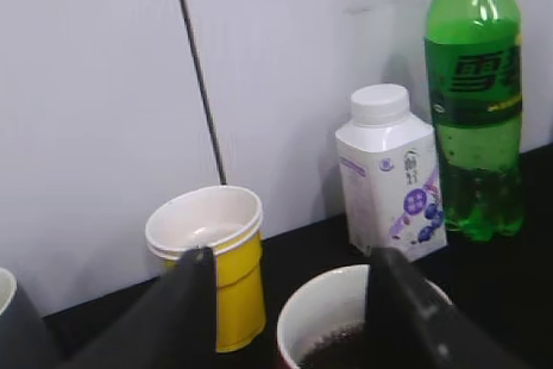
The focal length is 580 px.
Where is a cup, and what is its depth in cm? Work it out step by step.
Position in the image: (215, 217)
Endpoints: (185, 194), (264, 314)
Apparent size = √((264 - 185)² + (314 - 194)²) = 144 px
Real size ≈ 9.3 cm
Depth = focal length · real size / apparent size = 580 · 9.3 / 144 = 37.5 cm
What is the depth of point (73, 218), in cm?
42.0
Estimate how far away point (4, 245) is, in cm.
41.0
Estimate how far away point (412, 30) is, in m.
0.47
